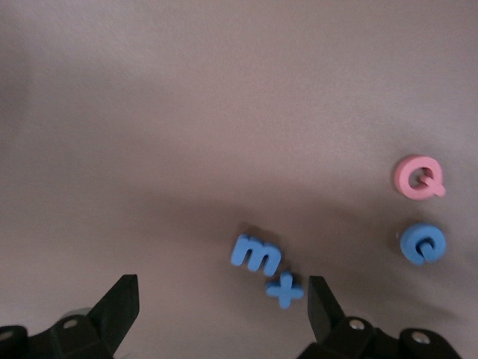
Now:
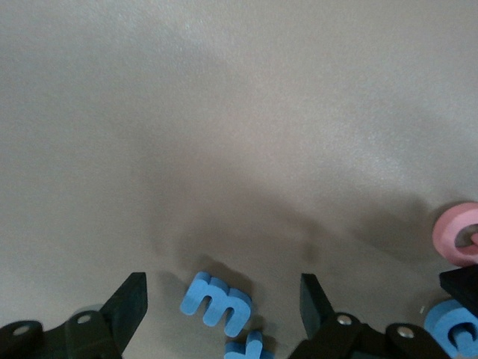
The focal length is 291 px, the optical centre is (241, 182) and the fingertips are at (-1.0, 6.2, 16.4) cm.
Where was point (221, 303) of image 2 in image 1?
[260, 252]
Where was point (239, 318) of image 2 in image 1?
[273, 262]
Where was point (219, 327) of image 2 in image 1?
[260, 270]
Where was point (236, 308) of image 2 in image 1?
[271, 254]
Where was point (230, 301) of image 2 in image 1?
[266, 250]
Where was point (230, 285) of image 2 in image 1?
[264, 240]
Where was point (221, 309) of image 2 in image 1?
[260, 257]
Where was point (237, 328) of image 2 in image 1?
[273, 269]
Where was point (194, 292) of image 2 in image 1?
[240, 248]
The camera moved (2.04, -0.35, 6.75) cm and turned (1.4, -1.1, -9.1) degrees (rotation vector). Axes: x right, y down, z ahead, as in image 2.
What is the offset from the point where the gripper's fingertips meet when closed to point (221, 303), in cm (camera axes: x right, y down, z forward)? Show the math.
Match in image 1: (260, 252)
Lens distortion: small
With the camera's turn undone = (260, 252) rotated by (-1.4, 1.1, 9.1) degrees = (254, 262)
Disparity in y = 262 - 303 = -41 px
Pixels from centre = 262 - 182 = 80 px
Depth = (focal length * move down - pixels from centre * move ahead) / disparity = (291 * (-0.35) - 80 * 6.75) / (-41) = (-101.85 - 540) / (-41) = -641.85 / (-41) = 15.7 cm
Right of the camera = (x - centre x) * depth / focal length = (221 - 241) * 15.7 / 291 = -1.1 cm
Down from the camera = (y - centre y) * depth / focal length = (303 - 182) * 15.7 / 291 = 6.5 cm
From the fingertips = (right, down, depth) - fingertips = (-1.1, 6.5, 15.7) - (-1.0, 6.2, 16.4) = (-0.1, 0.3, -0.7) cm
Between the fingers? yes
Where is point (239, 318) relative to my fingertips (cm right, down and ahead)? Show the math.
Match in image 1: (273, 262)
Lens distortion: small
With the camera's turn undone = (273, 262) rotated by (-1.4, 1.1, 9.1) degrees = (265, 274)
Disparity in y = 274 - 318 = -44 px
Pixels from centre = 274 - 182 = 92 px
Depth = (focal length * move down - pixels from centre * move ahead) / disparity = (291 * (-0.35) - 92 * 6.75) / (-44) = (-101.85 - 621) / (-44) = -722.85 / (-44) = 16.4 cm
Right of the camera = (x - centre x) * depth / focal length = (239 - 241) * 16.4 / 291 = -0.1 cm
Down from the camera = (y - centre y) * depth / focal length = (318 - 182) * 16.4 / 291 = 7.7 cm
From the fingertips = (right, down, depth) - fingertips = (-0.1, 7.7, 16.4) - (-1.0, 6.2, 16.4) = (0.9, 1.5, 0.0) cm
Between the fingers? maybe
